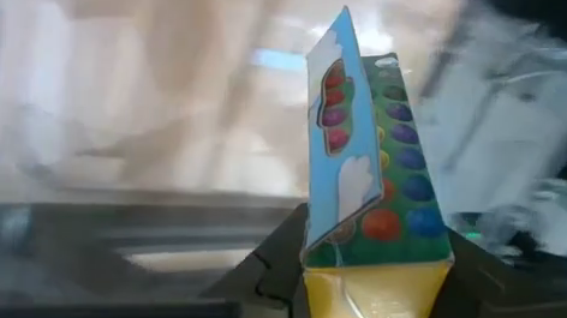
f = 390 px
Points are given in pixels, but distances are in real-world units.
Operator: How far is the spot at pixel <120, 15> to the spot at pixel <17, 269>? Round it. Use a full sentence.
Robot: Going straight from the spot at pixel <120, 15> to the spot at pixel <17, 269> covers 6 in.
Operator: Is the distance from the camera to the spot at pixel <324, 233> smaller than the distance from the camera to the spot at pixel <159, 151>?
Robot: yes
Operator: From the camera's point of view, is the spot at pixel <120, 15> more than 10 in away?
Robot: no
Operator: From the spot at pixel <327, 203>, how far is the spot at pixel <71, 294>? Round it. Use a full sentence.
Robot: Measured in 3D, the distance from the spot at pixel <327, 203> to the spot at pixel <71, 294> is 9 in.
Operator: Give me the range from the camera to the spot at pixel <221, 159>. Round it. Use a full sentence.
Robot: The range from the camera to the spot at pixel <221, 159> is 10 in.
